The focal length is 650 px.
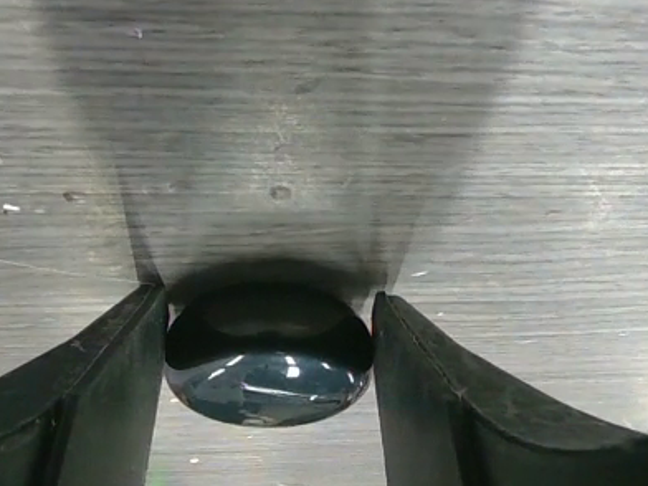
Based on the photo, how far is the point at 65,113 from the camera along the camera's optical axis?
98mm

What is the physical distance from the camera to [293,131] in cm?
10.7

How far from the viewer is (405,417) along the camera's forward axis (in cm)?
10.9

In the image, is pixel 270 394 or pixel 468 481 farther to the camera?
pixel 270 394

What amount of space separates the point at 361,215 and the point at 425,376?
4.1cm

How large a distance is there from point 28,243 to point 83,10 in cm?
5.9

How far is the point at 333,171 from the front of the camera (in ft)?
0.382

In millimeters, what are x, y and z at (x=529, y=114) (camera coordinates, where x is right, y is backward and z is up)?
(34, -109, 21)

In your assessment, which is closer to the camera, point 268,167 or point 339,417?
point 268,167

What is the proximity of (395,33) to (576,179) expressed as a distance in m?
0.053

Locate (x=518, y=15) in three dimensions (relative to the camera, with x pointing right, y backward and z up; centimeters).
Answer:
(2.7, -9.2, 3.2)

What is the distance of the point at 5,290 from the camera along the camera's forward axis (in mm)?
139

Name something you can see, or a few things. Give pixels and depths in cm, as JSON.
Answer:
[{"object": "glossy black rounded case", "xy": [268, 357], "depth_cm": 13.8}]

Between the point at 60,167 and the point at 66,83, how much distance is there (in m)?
0.020

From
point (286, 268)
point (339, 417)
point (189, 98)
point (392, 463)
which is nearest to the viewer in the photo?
point (189, 98)

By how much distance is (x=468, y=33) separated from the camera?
0.094 m

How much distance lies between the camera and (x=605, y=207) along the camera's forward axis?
0.441 feet

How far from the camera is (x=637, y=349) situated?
0.199 meters
